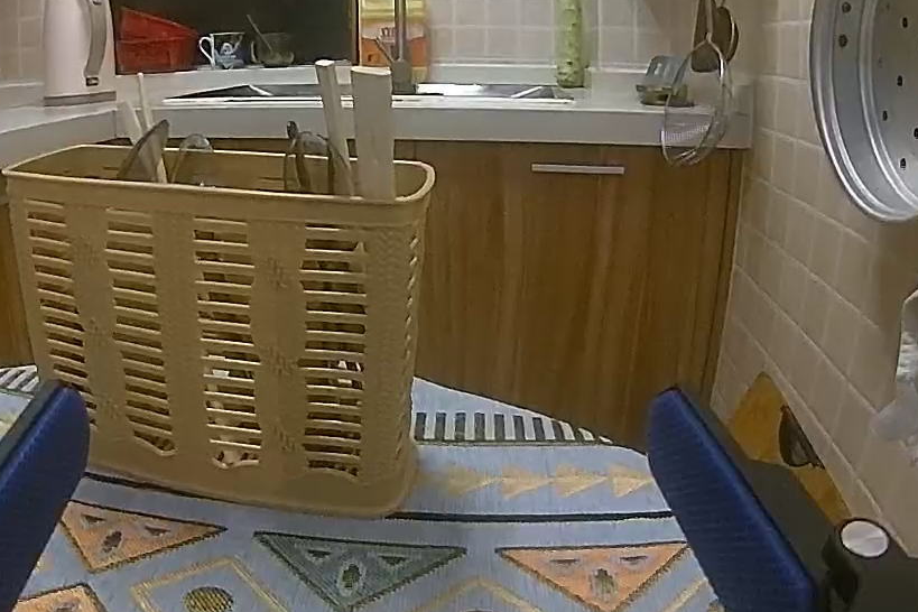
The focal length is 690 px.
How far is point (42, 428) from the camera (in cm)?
9.1
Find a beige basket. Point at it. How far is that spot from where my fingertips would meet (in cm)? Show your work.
Where the fingertips would meet: at (379, 397), depth ≈ 12.9 cm
Beige basket: at (237, 328), depth ≈ 26.9 cm
Ahead = object depth - fingertip depth = 26.9 - 12.9 = 14.0 cm
Right of the fingertips ≈ -5.6 cm
Down from the fingertips ≈ 1.2 cm
Distance = √(ahead² + right² + down²) = √(14.0² + (-5.6)² + 1.2²) = 15.1 cm
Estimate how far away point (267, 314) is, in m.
0.266
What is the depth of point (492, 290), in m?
1.079
